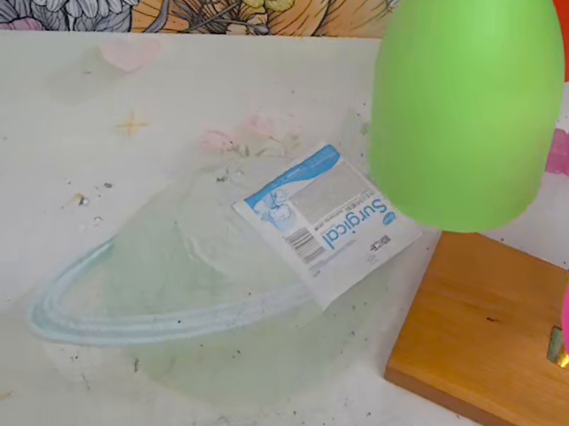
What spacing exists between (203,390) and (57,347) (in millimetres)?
93

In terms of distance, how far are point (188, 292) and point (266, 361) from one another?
0.07 m

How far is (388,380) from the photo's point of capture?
38.5 cm

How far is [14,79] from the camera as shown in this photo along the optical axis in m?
0.57

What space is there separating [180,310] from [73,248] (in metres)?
0.09

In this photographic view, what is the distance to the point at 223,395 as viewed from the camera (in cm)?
39.1

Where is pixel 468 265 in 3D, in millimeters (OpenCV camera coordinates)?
(133, 35, 415)

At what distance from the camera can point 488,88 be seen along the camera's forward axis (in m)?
0.20

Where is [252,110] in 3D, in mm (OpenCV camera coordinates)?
(-24, -88, 547)

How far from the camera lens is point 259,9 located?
24.52 inches

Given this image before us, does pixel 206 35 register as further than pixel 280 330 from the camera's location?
Yes

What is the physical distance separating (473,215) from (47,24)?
53.2cm

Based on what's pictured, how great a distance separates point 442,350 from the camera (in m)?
0.38

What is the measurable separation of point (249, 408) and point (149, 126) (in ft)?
0.82

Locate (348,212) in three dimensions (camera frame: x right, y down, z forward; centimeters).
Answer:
(5.2, -0.1, 46.4)

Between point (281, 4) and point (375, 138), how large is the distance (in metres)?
0.41

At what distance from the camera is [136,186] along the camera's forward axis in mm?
495

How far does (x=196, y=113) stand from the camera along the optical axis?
54.5 cm

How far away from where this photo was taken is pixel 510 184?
228mm

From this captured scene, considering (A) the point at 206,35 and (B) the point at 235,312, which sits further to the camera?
(A) the point at 206,35
